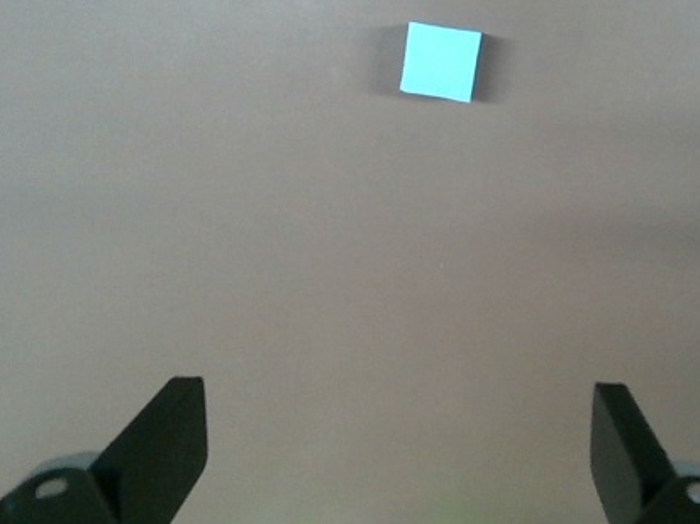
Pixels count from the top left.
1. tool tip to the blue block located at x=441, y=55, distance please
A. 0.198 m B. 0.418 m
B
